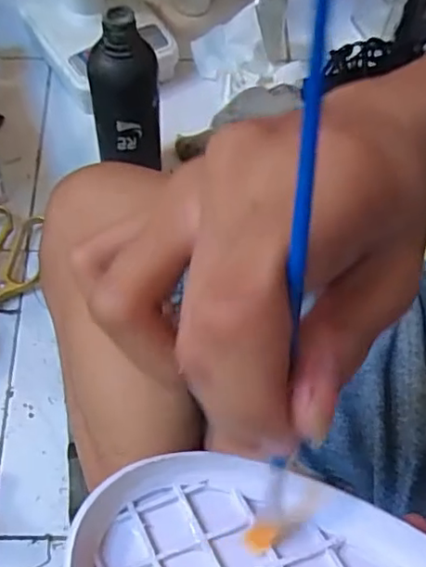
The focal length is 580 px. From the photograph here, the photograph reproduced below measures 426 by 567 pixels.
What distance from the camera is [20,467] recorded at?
49.2cm

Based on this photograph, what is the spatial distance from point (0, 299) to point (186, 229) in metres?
0.46

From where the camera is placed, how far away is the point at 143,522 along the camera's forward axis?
0.599 ft

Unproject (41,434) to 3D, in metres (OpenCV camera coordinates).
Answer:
(-0.158, 0.139, 0.510)

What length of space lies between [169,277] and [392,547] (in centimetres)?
11.0

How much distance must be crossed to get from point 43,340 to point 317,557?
1.442 ft

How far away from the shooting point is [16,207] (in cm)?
66.2

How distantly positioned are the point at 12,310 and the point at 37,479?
180 mm

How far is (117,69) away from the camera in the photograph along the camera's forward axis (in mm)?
558

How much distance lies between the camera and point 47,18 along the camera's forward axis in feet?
2.48

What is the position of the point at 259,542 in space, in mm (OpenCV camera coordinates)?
(15, 83, 176)

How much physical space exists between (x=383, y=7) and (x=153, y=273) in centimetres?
81.6

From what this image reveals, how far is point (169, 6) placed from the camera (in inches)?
32.97

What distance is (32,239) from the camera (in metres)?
0.64

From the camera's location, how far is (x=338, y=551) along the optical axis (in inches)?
7.09

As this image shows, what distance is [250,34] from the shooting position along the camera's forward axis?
28.72 inches

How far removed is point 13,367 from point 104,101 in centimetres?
26.6

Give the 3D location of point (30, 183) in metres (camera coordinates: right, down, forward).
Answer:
(-0.211, -0.111, 0.681)
